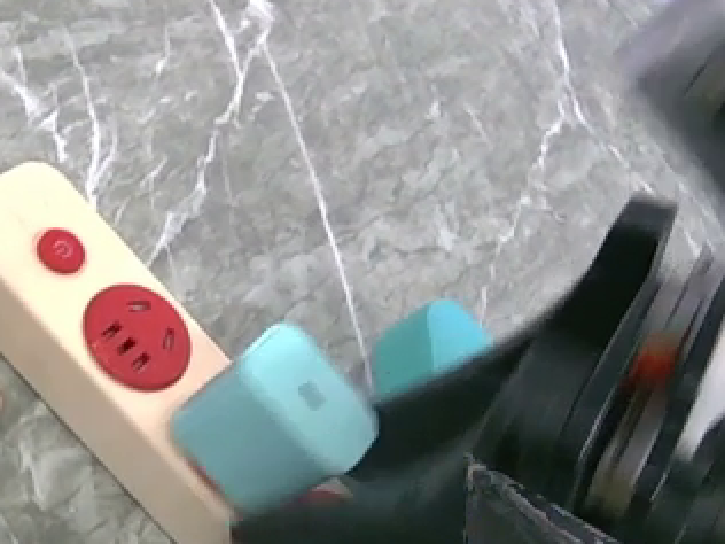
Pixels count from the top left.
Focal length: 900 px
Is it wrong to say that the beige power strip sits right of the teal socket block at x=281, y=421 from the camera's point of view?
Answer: yes
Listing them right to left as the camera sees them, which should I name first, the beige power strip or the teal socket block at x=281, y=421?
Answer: the teal socket block
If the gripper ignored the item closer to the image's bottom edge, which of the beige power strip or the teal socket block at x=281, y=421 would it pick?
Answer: the beige power strip
